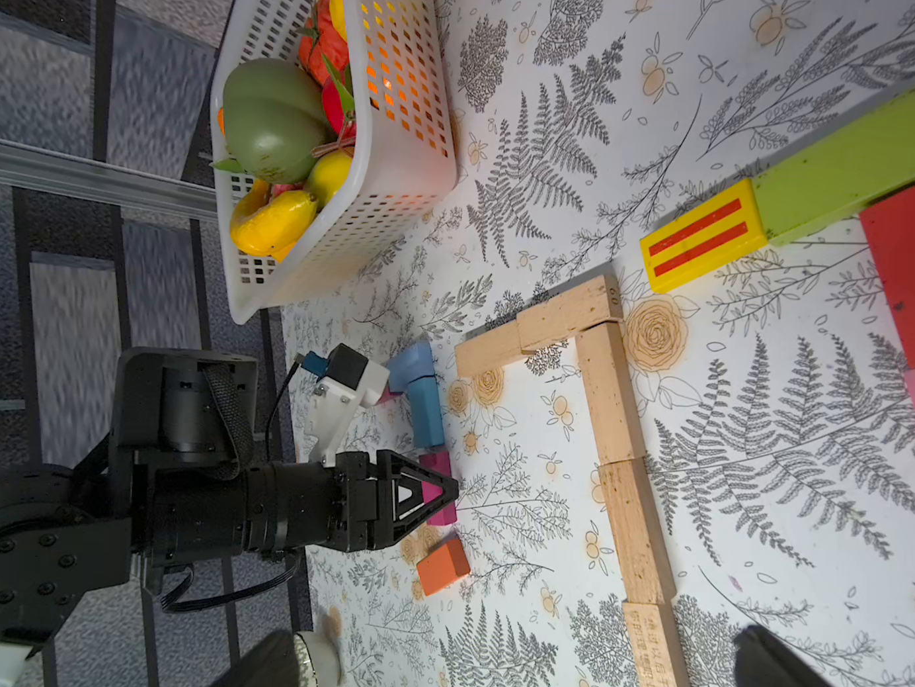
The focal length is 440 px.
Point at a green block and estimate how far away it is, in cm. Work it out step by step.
Position in the image: (891, 149)
Endpoints: (833, 132), (869, 205)
Apparent size = √((869 - 833)² + (205 - 132)²) = 81 px
Physical size ≈ 3.2 cm
Depth = focal length · physical size / apparent size = 440 · 3.2 / 81 = 17.4 cm
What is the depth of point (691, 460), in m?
0.24
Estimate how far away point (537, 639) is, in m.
0.33
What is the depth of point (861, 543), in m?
0.19
